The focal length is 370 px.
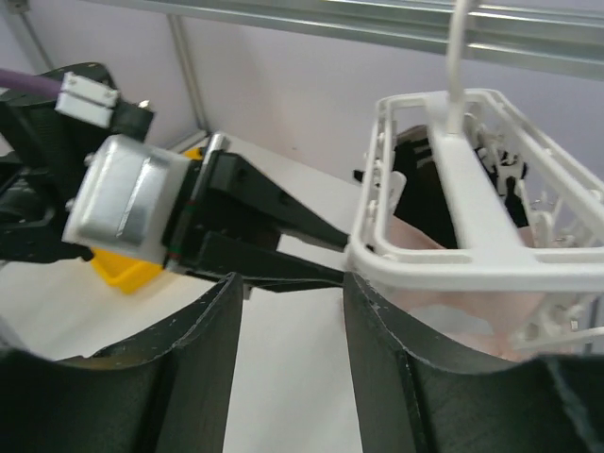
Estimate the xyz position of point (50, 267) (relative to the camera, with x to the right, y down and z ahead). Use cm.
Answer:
(-53.7, 8.1, 78.1)

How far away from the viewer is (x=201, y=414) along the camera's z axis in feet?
0.289

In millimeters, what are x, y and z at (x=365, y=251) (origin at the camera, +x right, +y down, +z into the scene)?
(34, 11, 195)

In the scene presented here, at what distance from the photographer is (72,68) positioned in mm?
207

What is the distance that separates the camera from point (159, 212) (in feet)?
0.516

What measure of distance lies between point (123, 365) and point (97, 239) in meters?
0.092

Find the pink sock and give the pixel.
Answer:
[443, 302]

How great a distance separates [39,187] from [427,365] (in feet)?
0.884

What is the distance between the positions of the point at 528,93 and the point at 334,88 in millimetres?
363

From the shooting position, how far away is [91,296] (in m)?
0.720

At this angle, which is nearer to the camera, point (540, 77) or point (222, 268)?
point (222, 268)

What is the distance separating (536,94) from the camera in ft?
1.813

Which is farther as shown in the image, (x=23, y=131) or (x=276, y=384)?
(x=276, y=384)

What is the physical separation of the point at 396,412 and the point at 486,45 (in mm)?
276

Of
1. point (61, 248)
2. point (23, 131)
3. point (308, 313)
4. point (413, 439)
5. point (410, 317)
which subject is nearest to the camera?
point (413, 439)

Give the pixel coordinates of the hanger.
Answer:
(453, 255)

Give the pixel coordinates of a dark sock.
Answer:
(415,188)

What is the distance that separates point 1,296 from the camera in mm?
736

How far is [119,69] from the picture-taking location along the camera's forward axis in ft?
2.876

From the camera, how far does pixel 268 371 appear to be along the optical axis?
597mm
